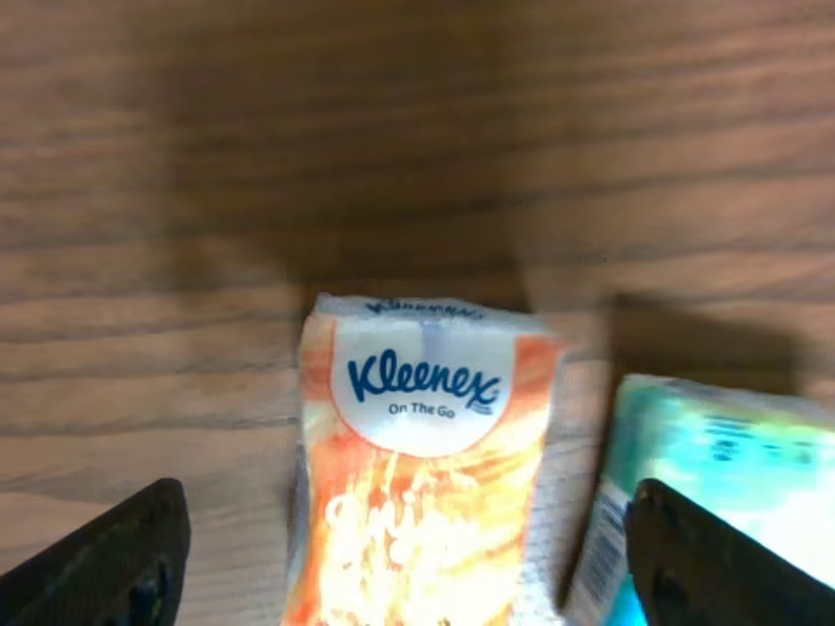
### If this photo were mirrored left-to-right, would the orange pack located at x=427, y=371 then appear to the right of the teal pack located at x=774, y=461?
[a] no
[b] yes
b

### In the camera's image, would moving the orange pack located at x=427, y=371 straight to the left head it toward the teal pack located at x=774, y=461?
[a] yes
[b] no
b

